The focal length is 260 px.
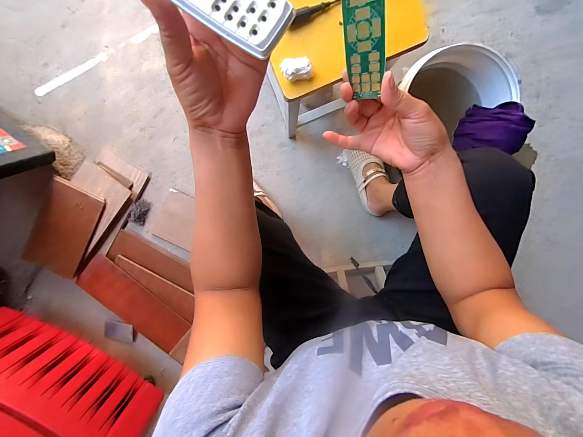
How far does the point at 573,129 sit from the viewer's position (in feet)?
2.706

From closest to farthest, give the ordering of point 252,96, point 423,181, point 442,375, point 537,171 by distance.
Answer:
1. point 442,375
2. point 252,96
3. point 423,181
4. point 537,171

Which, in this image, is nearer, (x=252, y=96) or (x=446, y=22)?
(x=252, y=96)

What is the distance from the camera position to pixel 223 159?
10.67 inches

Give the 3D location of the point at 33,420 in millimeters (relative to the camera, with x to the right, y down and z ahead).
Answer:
(-566, 443, 574)

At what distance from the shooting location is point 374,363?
0.267 meters

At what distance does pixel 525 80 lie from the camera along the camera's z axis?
82.4 cm

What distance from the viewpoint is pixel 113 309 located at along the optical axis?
893 mm

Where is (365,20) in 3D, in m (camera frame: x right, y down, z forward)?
(0.068, -0.182, 0.239)

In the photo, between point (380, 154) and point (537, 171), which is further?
point (537, 171)

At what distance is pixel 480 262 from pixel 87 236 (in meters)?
1.003

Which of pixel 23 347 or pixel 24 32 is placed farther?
pixel 24 32

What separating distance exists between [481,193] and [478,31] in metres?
0.717

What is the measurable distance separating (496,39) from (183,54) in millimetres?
1018

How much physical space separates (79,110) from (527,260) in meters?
1.658

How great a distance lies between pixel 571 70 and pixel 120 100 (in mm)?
1402

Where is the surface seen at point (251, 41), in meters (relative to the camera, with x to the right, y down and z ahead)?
(-0.027, -0.118, 0.174)

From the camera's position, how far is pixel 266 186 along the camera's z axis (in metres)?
0.856

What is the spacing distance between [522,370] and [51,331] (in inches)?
41.67

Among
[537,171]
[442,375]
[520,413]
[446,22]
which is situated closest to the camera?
[520,413]

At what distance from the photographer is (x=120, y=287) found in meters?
0.885

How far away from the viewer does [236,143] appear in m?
0.271

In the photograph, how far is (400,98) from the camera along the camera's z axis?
26.7cm
